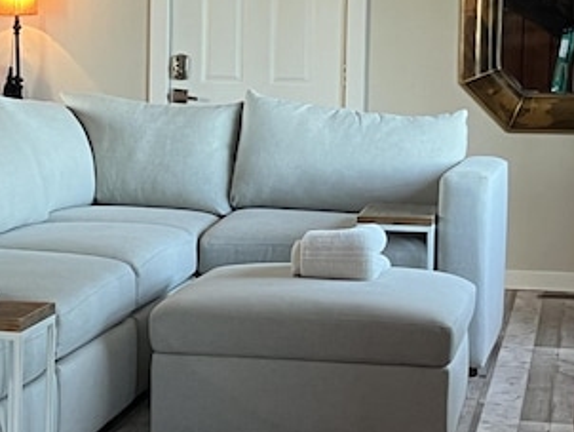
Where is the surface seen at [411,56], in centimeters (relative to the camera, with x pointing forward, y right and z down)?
(808, 61, -78)

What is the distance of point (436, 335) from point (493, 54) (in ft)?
11.9

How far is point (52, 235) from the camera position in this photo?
5.46 meters

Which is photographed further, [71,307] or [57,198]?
[57,198]

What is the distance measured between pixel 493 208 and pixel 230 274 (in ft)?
4.28

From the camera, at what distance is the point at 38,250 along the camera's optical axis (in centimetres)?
520

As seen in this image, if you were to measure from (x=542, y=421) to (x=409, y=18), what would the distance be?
3.32 m

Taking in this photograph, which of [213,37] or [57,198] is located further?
[213,37]

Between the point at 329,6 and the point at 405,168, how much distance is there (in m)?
1.97

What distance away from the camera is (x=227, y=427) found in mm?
4723

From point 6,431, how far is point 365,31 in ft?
14.9

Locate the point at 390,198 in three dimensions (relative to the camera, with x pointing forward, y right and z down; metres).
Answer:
(6.37, 0.40, -0.07)

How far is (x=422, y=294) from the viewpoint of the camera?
483cm

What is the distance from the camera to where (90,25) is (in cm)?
831

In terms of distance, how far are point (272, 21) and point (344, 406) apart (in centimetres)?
382

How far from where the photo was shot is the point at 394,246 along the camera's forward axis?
577 centimetres

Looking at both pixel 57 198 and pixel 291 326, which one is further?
pixel 57 198

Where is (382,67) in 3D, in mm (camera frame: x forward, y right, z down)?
(8110, 469, -724)

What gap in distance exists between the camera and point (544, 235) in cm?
803

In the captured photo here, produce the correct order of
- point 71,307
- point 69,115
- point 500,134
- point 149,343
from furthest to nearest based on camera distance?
point 500,134 > point 69,115 > point 149,343 > point 71,307

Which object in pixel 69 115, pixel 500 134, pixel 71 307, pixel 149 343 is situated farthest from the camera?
pixel 500 134

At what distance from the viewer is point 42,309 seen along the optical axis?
3732 millimetres

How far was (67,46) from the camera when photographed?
27.3 ft
